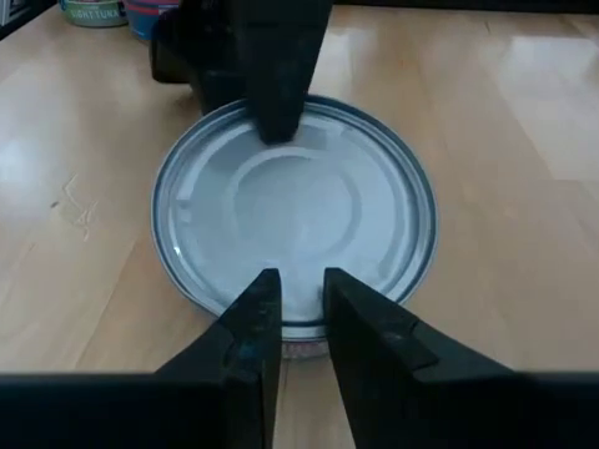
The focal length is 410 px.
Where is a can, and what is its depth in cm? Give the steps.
Location: (315, 203)
Opposite edges: (173, 146), (415, 286)
Apparent size = sqrt((415 - 173)^2 + (286 - 146)^2) = 280 px
Real size: about 8.4 cm
Distance = focal length * real size / apparent size = 410 * 8.4 / 280 = 12.3 cm
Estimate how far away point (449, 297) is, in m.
0.170
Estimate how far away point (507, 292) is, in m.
0.171
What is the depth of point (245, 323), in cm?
7.3
